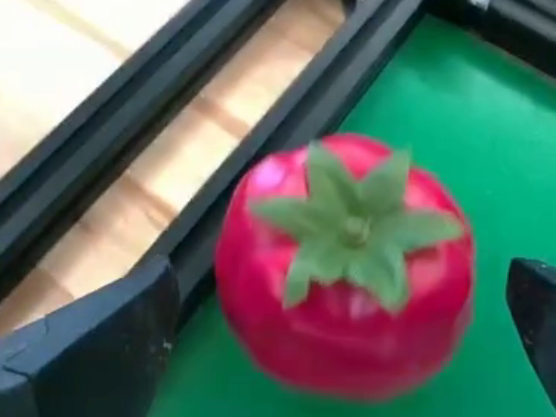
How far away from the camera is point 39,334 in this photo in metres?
0.070

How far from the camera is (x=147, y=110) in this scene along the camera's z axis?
172 millimetres

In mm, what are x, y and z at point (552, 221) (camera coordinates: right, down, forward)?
(103, 5, 174)

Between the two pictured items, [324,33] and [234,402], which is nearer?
[234,402]

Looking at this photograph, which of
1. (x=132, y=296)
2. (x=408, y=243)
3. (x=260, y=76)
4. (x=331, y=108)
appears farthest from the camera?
(x=260, y=76)

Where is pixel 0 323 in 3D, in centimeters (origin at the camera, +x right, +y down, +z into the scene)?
(-8.9, 3.7, 15.9)

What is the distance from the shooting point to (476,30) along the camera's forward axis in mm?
203

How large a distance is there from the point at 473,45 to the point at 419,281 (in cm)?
13.8

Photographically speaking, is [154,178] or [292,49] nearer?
[154,178]

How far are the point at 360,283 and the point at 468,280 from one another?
0.031 meters

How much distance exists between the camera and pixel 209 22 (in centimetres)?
18.8

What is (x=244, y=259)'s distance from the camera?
0.119 m

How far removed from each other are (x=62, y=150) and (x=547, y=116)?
0.613 ft

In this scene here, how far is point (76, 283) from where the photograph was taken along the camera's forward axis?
0.539ft

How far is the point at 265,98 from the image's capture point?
194 millimetres

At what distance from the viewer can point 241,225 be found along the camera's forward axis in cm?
12.2

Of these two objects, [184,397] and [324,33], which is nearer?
[184,397]

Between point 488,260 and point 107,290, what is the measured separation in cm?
13.3

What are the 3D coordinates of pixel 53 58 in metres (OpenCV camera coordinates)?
(-0.093, -0.062, 0.201)

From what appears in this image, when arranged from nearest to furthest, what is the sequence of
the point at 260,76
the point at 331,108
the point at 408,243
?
the point at 408,243, the point at 331,108, the point at 260,76

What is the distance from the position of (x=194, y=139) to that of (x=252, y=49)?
0.162 feet

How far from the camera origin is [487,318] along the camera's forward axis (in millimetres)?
161

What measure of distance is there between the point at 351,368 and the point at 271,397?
0.048 metres
